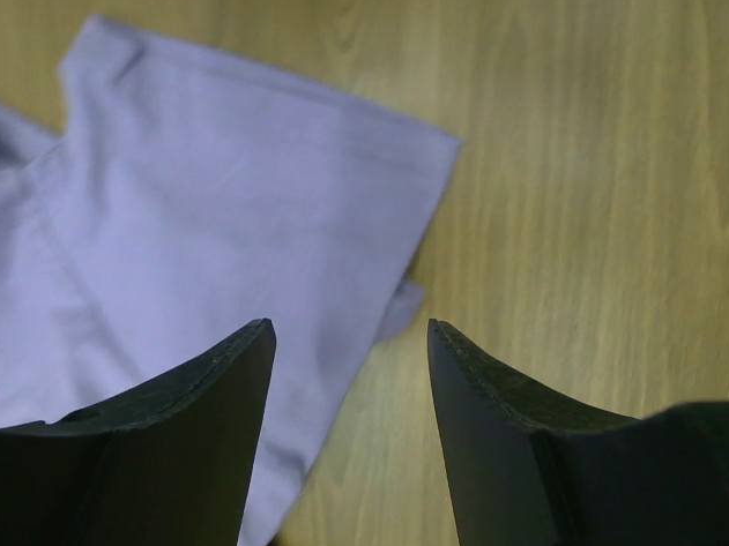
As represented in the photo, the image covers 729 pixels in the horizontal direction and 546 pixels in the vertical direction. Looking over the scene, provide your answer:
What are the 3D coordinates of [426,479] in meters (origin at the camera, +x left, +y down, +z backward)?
(-0.032, 0.107, -0.231)

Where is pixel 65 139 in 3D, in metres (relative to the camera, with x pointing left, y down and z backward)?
(0.157, -0.070, -0.237)

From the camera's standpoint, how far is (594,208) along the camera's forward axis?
20.1cm

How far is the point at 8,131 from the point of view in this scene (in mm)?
241

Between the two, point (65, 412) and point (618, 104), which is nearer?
point (618, 104)

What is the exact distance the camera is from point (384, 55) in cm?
20.6

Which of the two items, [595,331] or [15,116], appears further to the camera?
[15,116]

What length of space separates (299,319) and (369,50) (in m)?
0.128

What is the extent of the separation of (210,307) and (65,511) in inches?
6.96

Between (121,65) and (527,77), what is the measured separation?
19.7cm

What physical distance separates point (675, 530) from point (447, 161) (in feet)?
0.613

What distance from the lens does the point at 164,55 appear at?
22.2 cm

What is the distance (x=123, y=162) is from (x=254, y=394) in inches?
6.72

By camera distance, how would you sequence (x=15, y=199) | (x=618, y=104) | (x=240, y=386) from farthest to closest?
(x=15, y=199) → (x=618, y=104) → (x=240, y=386)

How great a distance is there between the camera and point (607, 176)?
0.198 m

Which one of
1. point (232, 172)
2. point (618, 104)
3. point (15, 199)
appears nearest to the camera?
point (618, 104)

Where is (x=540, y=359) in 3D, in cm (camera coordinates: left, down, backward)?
(-8.4, 4.1, -21.4)

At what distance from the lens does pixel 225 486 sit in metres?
0.099

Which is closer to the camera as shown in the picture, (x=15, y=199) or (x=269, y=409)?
(x=269, y=409)

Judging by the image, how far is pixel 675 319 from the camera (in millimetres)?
202

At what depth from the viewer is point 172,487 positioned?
73mm

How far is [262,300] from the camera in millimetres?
219

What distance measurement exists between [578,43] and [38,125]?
10.59 inches
